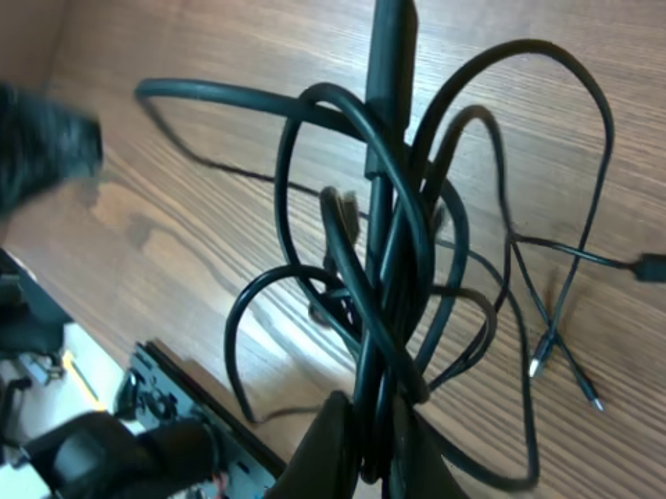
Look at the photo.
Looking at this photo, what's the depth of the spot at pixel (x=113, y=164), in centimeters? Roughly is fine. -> Approximately 60 centimeters.
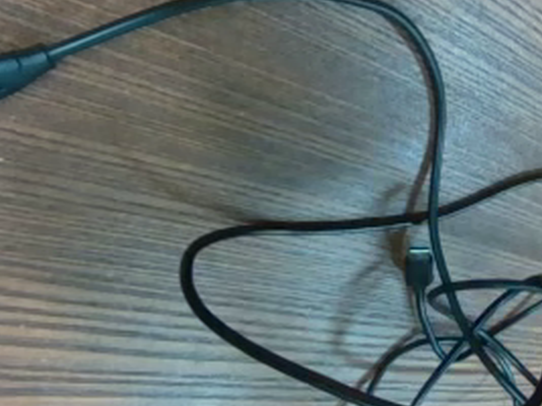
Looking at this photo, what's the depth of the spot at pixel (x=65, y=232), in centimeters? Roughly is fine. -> Approximately 19 centimeters.
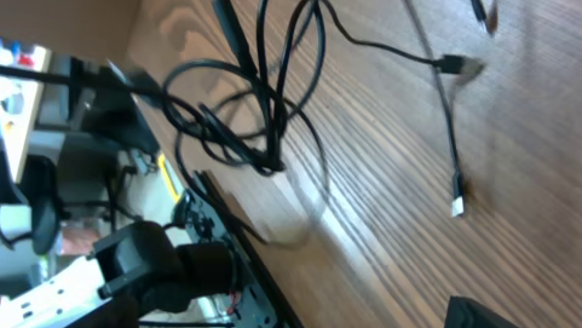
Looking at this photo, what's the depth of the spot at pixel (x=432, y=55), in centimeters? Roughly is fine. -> Approximately 33 centimeters.
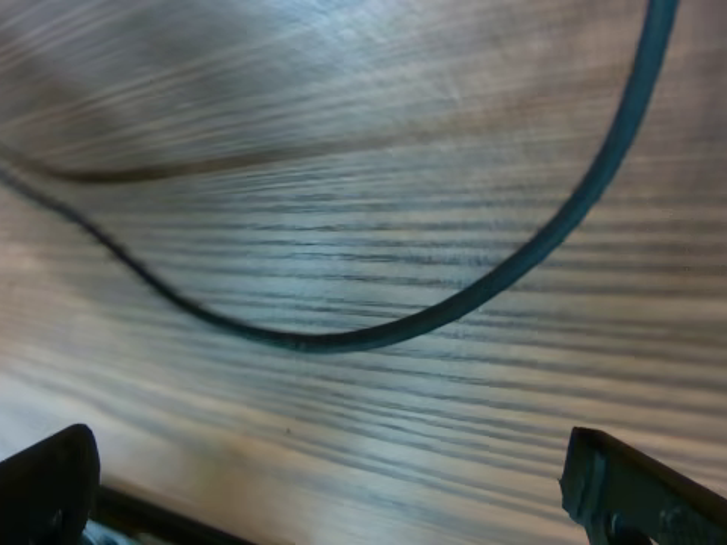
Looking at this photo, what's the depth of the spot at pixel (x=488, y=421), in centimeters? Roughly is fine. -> Approximately 16 centimeters.
